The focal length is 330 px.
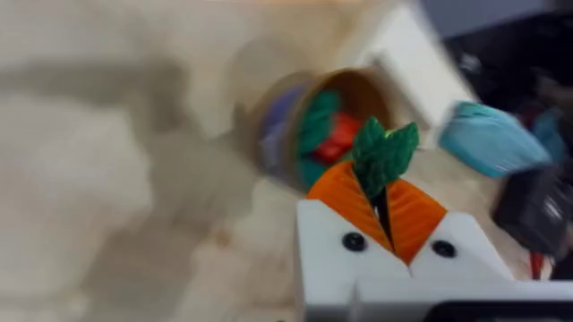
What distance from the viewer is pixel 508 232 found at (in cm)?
70.3

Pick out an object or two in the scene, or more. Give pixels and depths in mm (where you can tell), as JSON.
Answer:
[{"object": "vegetable", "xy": [385, 154]}, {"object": "bucket", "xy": [286, 134], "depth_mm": 297}]

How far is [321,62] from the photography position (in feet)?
1.36

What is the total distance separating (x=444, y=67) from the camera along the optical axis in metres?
0.46

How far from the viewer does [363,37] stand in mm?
408

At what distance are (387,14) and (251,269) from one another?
348 millimetres

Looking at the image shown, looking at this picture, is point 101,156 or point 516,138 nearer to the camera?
point 101,156

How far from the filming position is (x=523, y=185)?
65.9 centimetres

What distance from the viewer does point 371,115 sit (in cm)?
37.5

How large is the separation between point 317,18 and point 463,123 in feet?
0.93

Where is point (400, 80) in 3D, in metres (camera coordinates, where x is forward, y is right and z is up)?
(0.417, 0.149, 0.108)

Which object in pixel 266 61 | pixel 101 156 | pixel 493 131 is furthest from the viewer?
pixel 493 131

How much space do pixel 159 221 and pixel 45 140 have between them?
12.4cm

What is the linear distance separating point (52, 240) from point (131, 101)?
0.468 feet

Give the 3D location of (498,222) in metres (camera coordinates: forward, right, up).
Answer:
(0.676, 0.445, -0.121)

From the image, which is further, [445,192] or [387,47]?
[445,192]

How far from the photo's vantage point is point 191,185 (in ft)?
1.15

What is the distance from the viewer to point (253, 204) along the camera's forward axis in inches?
15.38
